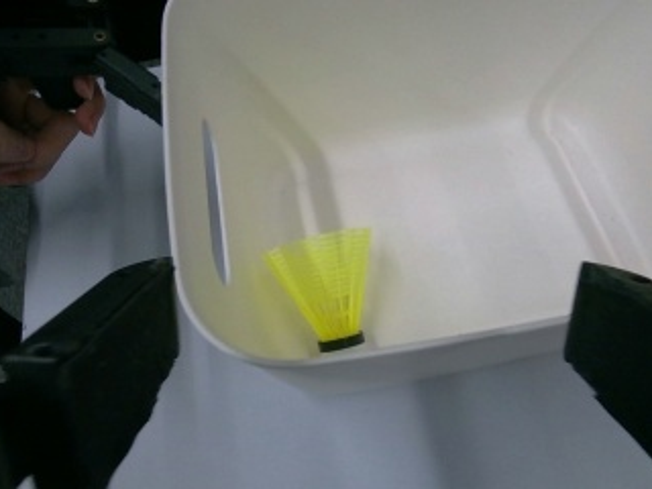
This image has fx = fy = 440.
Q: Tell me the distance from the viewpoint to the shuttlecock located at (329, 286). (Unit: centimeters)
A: ~25.1 centimeters.
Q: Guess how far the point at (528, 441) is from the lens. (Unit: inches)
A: ~9.5 inches.
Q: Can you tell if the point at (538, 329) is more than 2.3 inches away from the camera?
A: Yes.
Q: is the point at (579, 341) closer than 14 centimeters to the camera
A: Yes.
